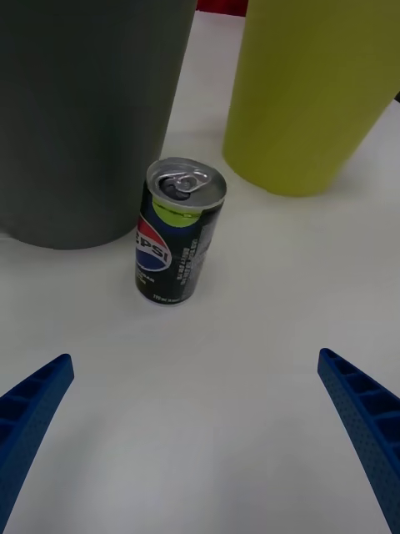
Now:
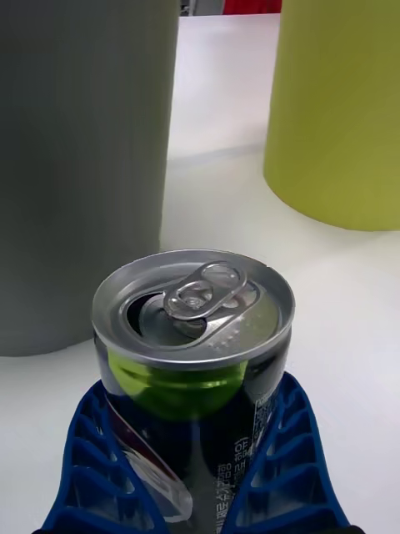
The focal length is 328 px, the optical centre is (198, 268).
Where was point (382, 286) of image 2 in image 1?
[292, 228]
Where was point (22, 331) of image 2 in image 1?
[71, 228]
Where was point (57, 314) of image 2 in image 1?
[95, 218]
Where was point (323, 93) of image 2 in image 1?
[263, 99]
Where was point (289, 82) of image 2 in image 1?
[243, 88]
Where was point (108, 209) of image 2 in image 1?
[138, 154]
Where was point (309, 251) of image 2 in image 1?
[249, 204]
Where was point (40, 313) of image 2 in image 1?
[86, 215]
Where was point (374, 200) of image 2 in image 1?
[292, 174]
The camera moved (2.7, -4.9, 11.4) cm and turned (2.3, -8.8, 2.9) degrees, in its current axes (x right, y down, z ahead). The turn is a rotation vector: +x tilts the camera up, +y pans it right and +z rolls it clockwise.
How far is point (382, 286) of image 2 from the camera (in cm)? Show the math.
Same point in image 1: (292, 228)
Lens distortion: small
With the camera's turn undone = (292, 228) rotated by (-2.3, 8.8, -2.9) degrees = (347, 233)
Disparity in y = 233 - 286 = -53 px
Pixels from centre = 233 - 268 = -35 px
Depth = (focal length * move down - pixels from centre * move ahead) / disparity = (328 * (-4.9) - (-35) * 11.4) / (-53) = (-1607.2 - (-399)) / (-53) = -1208.2 / (-53) = 22.8 cm
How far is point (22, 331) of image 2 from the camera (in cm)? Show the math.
Same point in image 1: (71, 228)
Lens distortion: small
With the camera's turn undone = (71, 228) rotated by (-2.3, 8.8, -2.9) degrees = (125, 248)
Disparity in x = 125 - 22 = 103 px
Pixels from centre = 125 - 198 = -73 px
Depth = (focal length * move right - pixels from centre * move ahead) / disparity = (328 * 2.7 - (-73) * 11.4) / 103 = (885.6 - (-832.2)) / 103 = 1717.8 / 103 = 16.7 cm
